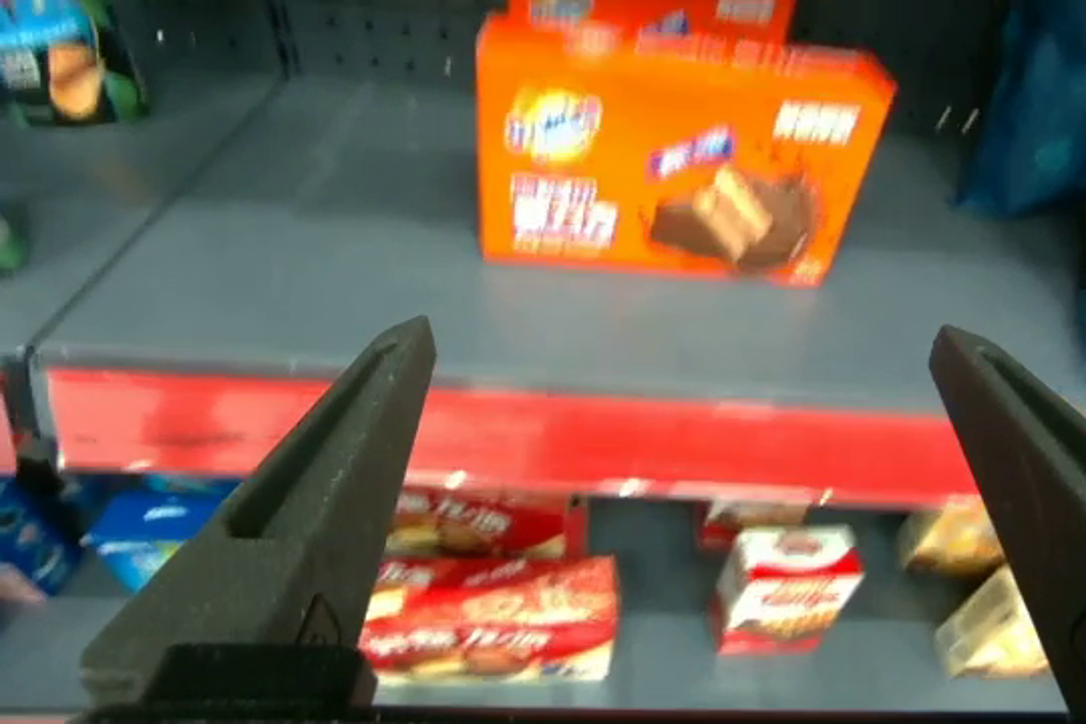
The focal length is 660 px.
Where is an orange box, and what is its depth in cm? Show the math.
Pixel: (676, 147)
Endpoints: (479, 137), (866, 168)
Apparent span = √((866 - 479)² + (168 - 137)²) = 388 px
Real span ≈ 17.5 cm
Distance = focal length × real span / apparent span = 660 × 17.5 / 388 = 29.8 cm
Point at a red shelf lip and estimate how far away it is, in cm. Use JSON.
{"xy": [145, 421], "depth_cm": 26.2}
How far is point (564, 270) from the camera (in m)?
0.33
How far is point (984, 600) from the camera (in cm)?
58.2
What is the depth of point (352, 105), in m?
0.45
